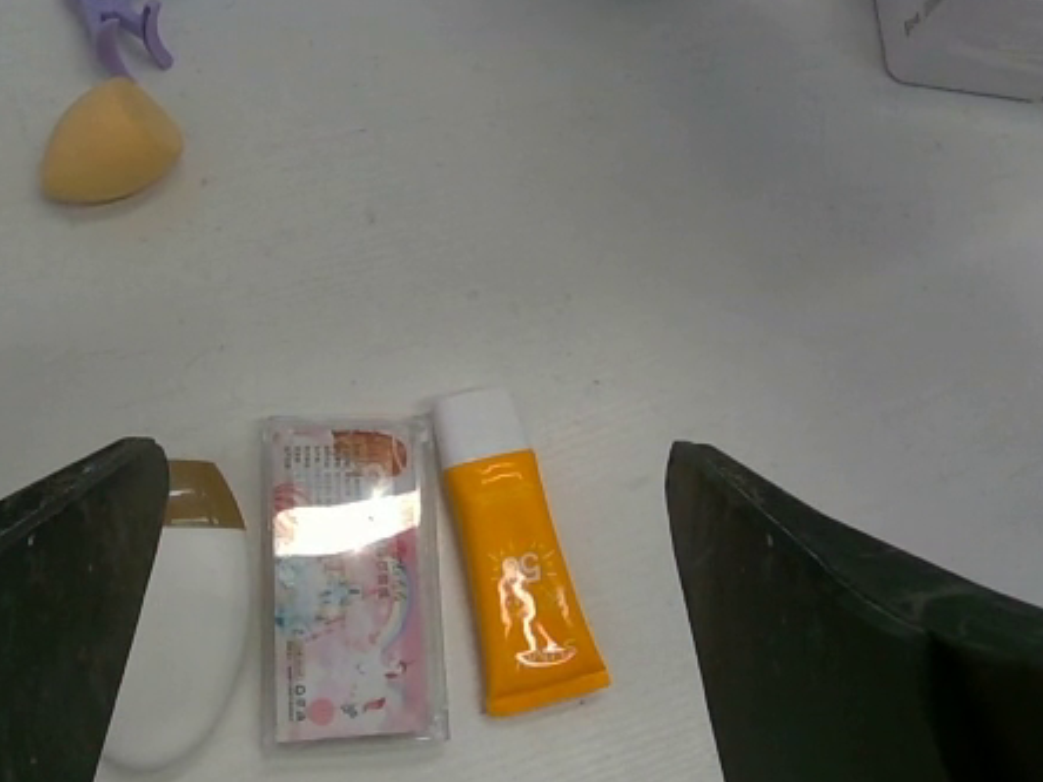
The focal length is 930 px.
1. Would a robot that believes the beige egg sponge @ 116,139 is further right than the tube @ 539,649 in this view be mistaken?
yes
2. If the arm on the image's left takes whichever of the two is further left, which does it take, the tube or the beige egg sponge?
the beige egg sponge
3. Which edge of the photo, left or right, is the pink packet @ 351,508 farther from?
right
